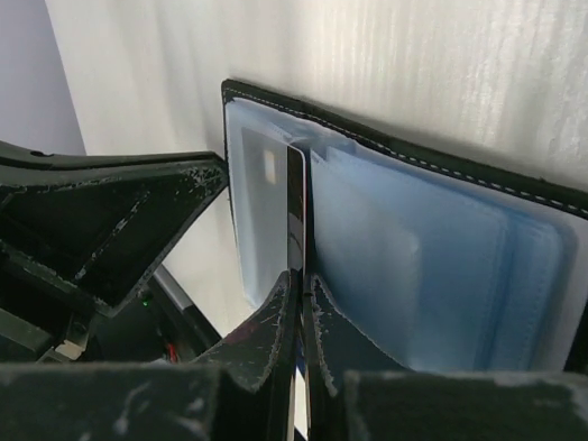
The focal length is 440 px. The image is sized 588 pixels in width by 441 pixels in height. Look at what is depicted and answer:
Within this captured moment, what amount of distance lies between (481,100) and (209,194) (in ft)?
0.44

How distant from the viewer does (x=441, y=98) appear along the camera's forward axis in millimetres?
101

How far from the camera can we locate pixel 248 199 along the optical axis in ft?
0.59

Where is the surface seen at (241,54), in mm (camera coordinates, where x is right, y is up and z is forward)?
(-20, 65, 172)

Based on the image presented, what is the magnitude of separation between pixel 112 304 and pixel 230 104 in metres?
0.10

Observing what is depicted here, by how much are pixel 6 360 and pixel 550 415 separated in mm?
211

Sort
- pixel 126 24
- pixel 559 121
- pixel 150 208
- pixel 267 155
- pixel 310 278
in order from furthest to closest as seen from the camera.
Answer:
1. pixel 126 24
2. pixel 150 208
3. pixel 267 155
4. pixel 310 278
5. pixel 559 121

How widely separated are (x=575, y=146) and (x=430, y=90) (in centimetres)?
3.6

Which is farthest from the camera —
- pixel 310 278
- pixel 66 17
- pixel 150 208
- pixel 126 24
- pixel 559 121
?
pixel 66 17

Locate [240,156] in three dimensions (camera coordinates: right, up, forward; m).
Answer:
(-0.021, 0.026, 0.178)

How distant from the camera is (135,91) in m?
0.31

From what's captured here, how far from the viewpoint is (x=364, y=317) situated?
0.436 feet

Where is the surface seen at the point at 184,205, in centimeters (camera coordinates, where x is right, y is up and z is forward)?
(-4.9, 0.6, 19.8)

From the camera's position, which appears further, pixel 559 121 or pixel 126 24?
pixel 126 24

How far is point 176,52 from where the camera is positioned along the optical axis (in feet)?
0.74

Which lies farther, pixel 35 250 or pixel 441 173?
pixel 35 250

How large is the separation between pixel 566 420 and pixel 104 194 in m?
0.18

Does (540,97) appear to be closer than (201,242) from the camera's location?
Yes

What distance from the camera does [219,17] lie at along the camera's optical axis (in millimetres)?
178

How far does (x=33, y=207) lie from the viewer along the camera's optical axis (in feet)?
0.57

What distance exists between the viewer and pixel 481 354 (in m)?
0.10

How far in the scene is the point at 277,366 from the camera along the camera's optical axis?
74 mm

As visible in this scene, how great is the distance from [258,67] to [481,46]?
94 mm
